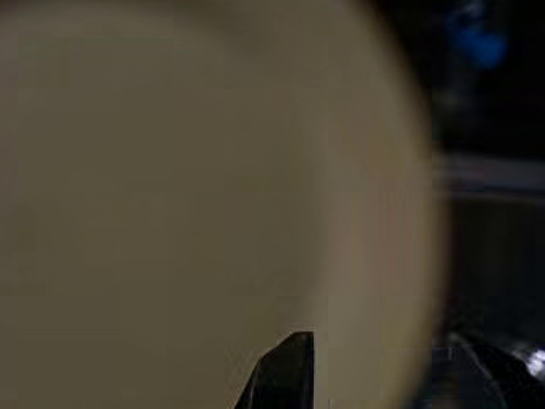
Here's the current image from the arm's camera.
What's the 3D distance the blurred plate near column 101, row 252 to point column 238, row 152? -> About 5.0 centimeters
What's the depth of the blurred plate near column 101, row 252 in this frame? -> About 19.2 centimeters
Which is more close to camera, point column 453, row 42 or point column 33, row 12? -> Point column 33, row 12
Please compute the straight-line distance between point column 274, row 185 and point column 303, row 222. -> About 1.5 centimeters
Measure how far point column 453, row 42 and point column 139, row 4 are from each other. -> About 29.0 centimeters
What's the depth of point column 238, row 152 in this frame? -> About 20.0 centimeters
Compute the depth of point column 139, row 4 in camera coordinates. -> About 19.4 centimeters
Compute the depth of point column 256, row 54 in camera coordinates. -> About 20.0 centimeters
